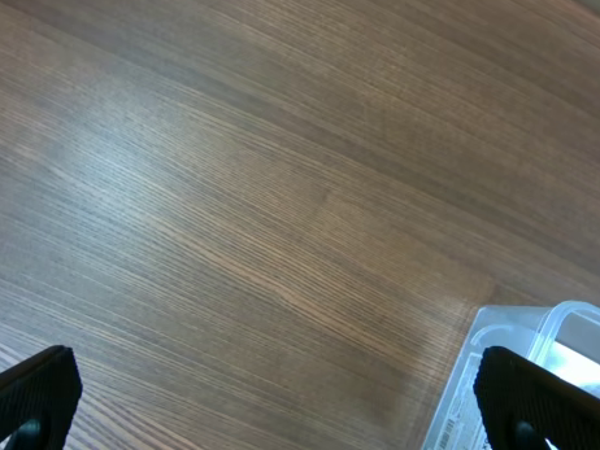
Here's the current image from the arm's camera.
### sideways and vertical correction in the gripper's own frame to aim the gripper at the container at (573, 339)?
right 0.251 m and down 0.179 m

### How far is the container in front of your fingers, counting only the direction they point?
0.206 m

